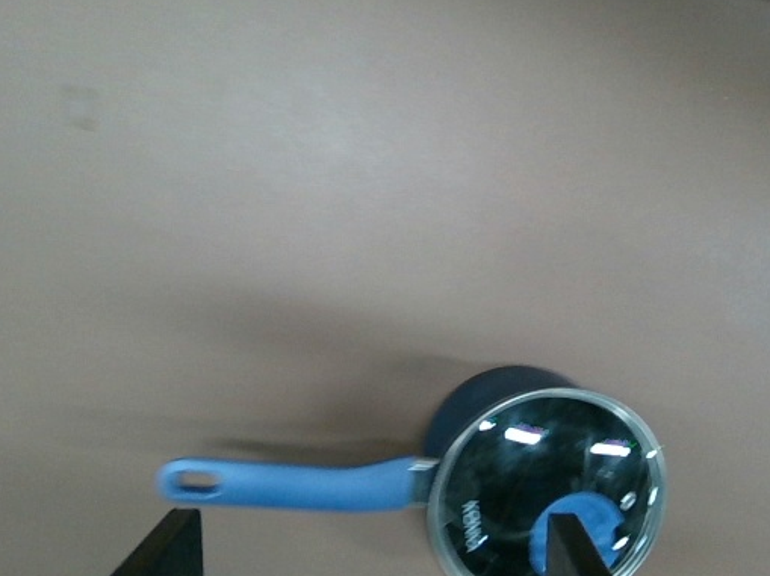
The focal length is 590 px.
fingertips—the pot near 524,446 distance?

approximately 27.5 cm

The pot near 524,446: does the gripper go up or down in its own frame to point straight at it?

down

